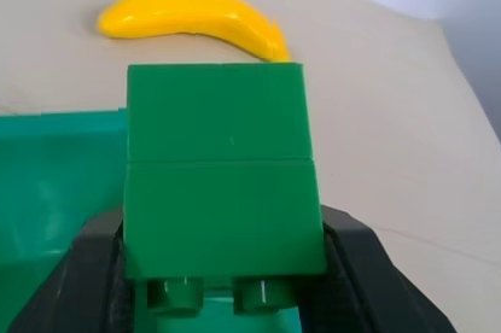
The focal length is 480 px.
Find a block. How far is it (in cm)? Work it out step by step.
Position in the image: (191, 111)
Endpoints: (129, 113), (306, 111)
Apparent size = sqrt((306 - 129)**2 + (113 - 111)**2) = 177 px
Physical size ~ 3.2 cm
Distance = focal length * physical size / apparent size = 480 * 3.2 / 177 = 8.7 cm
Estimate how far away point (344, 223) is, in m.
0.080
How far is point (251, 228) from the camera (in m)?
0.079
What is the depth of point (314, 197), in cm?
8.1
